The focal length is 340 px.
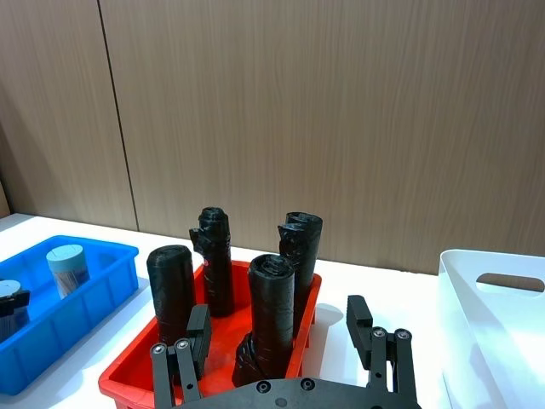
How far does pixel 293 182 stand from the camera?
612mm

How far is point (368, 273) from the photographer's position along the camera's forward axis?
604 mm

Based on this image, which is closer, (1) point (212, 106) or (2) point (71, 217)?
(1) point (212, 106)

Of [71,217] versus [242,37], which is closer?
[242,37]

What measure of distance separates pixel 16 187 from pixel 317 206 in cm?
76.3

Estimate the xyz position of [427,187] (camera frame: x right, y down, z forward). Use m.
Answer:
(0.255, -0.029, 0.543)

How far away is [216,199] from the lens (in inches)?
26.55

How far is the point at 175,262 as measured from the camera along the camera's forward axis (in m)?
0.33

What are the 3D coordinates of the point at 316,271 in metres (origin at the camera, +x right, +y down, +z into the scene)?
(0.083, 0.122, 0.614)

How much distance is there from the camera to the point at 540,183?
492 millimetres

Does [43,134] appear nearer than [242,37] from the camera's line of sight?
No

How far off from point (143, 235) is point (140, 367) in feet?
1.43

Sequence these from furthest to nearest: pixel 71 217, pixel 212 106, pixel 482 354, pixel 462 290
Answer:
1. pixel 71 217
2. pixel 212 106
3. pixel 462 290
4. pixel 482 354

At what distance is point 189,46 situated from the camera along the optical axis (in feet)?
1.91

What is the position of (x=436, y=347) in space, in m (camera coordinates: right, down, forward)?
(0.218, 0.187, 0.437)

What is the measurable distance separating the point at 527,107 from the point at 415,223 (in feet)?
0.75

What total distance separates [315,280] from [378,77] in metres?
0.32

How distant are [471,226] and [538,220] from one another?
3.58 inches

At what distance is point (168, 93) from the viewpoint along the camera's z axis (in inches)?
24.60

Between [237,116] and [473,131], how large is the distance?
1.244ft

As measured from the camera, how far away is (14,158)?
2.642 ft

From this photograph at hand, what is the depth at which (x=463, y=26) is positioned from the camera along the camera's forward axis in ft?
1.48

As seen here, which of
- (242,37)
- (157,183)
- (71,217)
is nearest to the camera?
(242,37)
